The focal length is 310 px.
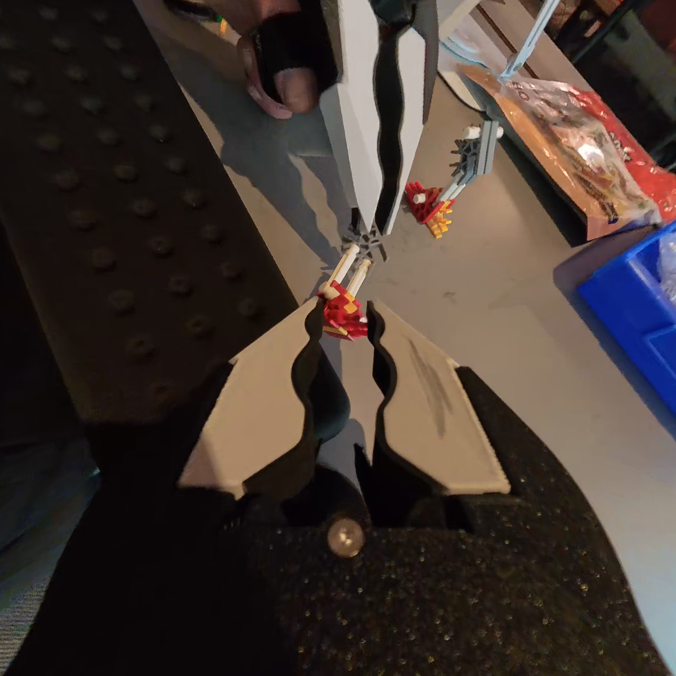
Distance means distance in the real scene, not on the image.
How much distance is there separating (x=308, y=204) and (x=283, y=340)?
141mm

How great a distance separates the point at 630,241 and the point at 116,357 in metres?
0.502

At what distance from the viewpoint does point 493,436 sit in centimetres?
7.2

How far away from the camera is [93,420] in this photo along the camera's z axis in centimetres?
11.8

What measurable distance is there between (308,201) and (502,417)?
188 mm

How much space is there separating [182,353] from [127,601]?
101 millimetres

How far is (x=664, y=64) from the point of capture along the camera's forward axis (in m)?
0.950

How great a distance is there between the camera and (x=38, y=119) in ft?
0.493

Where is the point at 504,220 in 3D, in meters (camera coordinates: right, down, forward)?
(0.155, -0.109, 0.285)

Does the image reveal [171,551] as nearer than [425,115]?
Yes

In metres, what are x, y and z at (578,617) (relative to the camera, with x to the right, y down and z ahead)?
(0.033, 0.038, 0.042)

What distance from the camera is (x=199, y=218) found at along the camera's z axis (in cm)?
15.9

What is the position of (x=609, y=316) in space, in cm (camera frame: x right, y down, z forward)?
(23.4, -1.9, 26.2)

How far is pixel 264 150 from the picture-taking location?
0.218 meters

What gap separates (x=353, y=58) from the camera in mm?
135

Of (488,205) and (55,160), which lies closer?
(55,160)

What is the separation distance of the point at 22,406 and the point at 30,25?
0.207 meters

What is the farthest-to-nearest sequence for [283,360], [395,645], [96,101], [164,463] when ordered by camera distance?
[96,101] > [283,360] > [164,463] > [395,645]

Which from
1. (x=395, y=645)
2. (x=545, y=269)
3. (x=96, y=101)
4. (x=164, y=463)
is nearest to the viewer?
(x=395, y=645)

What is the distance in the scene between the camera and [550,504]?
59 millimetres

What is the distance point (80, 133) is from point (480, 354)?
25.5cm

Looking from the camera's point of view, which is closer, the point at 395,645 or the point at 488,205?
the point at 395,645

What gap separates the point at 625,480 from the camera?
0.214 meters
